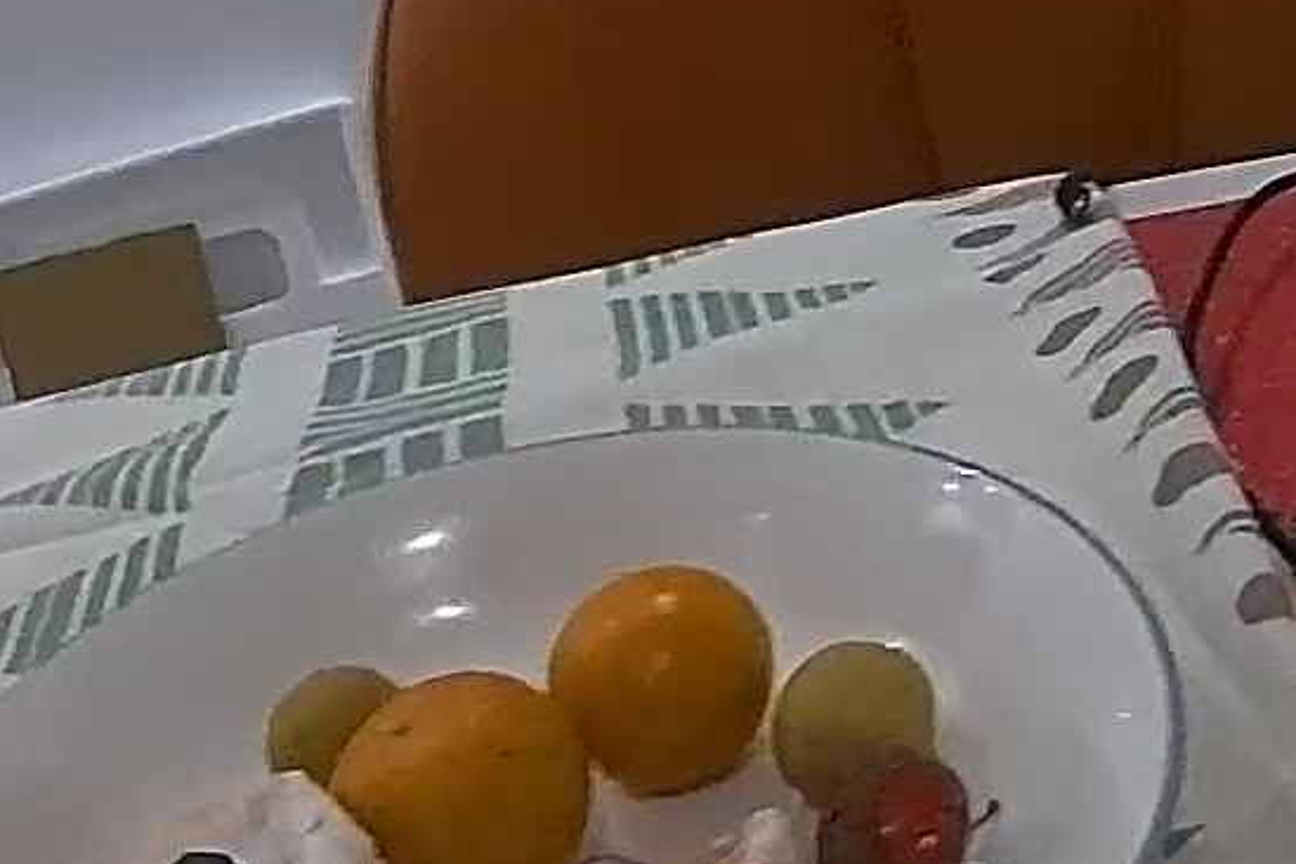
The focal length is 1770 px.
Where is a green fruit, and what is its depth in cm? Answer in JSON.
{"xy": [860, 699], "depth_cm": 27.2}
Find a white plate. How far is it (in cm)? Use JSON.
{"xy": [60, 794], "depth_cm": 30.3}
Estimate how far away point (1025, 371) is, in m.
0.400
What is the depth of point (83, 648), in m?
0.326
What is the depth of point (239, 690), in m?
0.328
